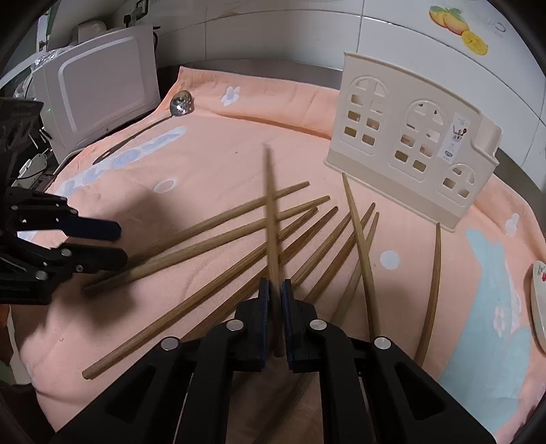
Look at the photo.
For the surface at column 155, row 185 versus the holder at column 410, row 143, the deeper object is the surface at column 155, row 185.
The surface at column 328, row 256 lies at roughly 159 mm from the camera.
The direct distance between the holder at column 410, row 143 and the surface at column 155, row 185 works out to 275 mm.
